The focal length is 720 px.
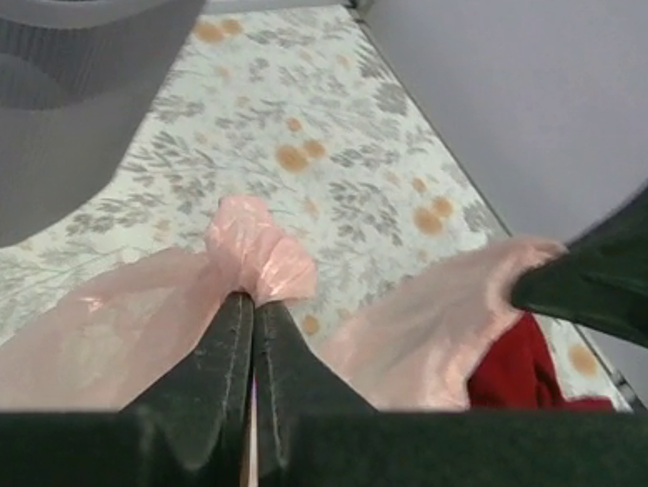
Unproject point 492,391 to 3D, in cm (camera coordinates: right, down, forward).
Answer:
(15.3, 13.4, 67.8)

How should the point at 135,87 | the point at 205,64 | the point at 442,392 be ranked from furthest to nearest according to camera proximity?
the point at 205,64 → the point at 135,87 → the point at 442,392

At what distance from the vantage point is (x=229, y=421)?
82 mm

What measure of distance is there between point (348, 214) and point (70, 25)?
469mm

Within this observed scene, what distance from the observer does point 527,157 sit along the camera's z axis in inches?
37.51

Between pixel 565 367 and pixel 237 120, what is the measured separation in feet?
1.53

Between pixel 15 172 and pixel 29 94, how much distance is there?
98 mm

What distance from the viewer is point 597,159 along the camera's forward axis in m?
0.89

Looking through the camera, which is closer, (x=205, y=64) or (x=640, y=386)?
(x=205, y=64)

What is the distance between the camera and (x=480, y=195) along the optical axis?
938mm

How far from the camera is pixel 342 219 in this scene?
80.1 cm

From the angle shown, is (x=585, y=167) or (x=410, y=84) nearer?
(x=585, y=167)

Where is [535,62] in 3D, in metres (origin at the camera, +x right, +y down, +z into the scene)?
(0.264, -0.228, 0.911)

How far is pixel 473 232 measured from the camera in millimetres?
890

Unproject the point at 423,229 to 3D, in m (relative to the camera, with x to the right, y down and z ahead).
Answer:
(0.115, -0.018, 0.853)

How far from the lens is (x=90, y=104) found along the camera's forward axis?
475 mm

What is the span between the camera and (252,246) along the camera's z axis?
0.14 m

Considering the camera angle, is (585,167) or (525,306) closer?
(525,306)

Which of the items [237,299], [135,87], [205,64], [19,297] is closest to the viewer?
[237,299]

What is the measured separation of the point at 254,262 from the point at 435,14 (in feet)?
3.05

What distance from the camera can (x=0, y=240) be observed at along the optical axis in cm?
58.9

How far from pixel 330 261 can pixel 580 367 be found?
0.33m

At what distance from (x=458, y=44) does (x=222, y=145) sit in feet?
1.30
